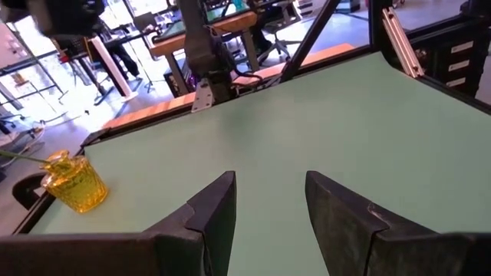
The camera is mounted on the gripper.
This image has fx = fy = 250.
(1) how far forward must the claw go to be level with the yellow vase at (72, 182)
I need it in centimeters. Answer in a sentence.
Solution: The axial distance from the jaws to the yellow vase at (72, 182) is 24.5 centimeters.
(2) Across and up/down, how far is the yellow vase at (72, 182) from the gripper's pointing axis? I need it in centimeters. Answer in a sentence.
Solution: The in-plane displacement from the gripper axis to the yellow vase at (72, 182) amounts to 28.8 centimeters left and 14.0 centimeters down.
